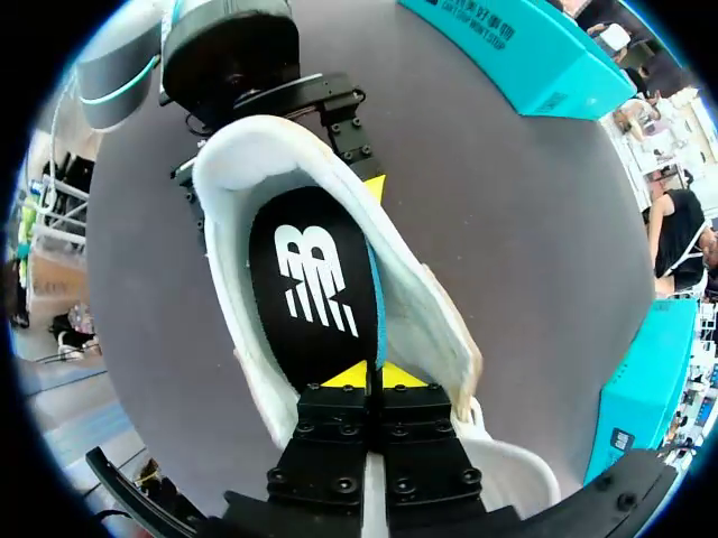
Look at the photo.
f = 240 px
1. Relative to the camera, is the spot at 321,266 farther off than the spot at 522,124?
No.
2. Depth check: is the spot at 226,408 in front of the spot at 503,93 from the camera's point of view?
Yes.
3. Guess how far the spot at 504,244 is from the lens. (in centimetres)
19.1
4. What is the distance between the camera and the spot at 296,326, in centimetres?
10.5
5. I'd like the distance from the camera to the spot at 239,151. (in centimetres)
6.5
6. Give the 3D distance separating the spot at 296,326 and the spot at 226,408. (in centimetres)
15.1
